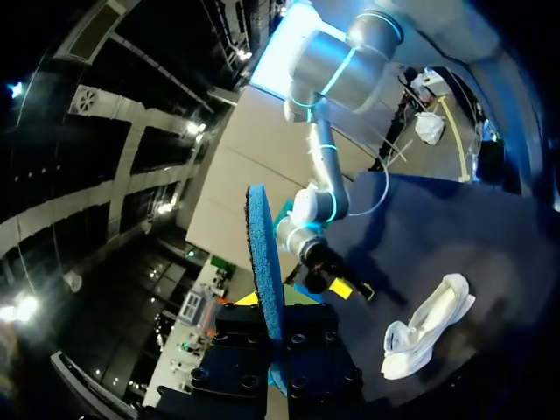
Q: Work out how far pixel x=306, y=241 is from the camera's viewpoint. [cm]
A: 48
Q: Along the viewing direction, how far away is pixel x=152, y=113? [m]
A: 3.30
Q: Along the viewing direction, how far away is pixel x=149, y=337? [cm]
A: 382
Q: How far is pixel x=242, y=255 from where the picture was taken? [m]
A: 2.73
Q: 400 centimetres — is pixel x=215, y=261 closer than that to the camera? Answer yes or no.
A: No.
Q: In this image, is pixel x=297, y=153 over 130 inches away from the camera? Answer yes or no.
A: No.
